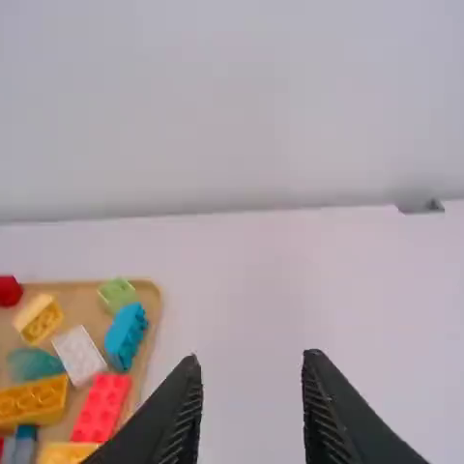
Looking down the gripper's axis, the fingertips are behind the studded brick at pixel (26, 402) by 147 mm.
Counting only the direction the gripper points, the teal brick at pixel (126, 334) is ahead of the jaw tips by 206 mm.
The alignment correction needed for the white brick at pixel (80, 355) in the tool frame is 163 mm to the left and 186 mm down.
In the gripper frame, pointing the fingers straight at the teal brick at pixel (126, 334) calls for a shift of 118 mm to the left and 166 mm down.
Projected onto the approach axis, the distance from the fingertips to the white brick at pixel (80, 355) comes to 200 mm.
